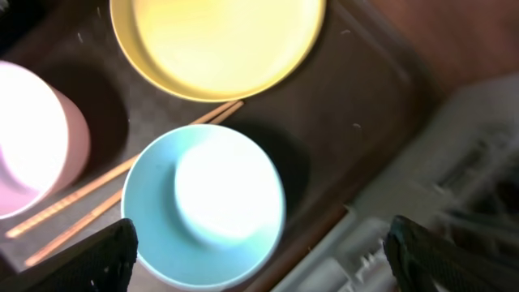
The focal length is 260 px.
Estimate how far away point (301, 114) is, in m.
0.235
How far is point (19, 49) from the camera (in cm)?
23.7
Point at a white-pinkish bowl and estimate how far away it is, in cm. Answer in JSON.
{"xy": [44, 128], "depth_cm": 23.0}
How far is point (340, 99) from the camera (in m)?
0.235
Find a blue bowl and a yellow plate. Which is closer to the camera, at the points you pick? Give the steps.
Blue bowl: pixel (195, 267), depth ≈ 20.8 cm
Yellow plate: pixel (213, 49), depth ≈ 23.6 cm
Depths: 20.8 < 23.6
Closer to the camera: blue bowl
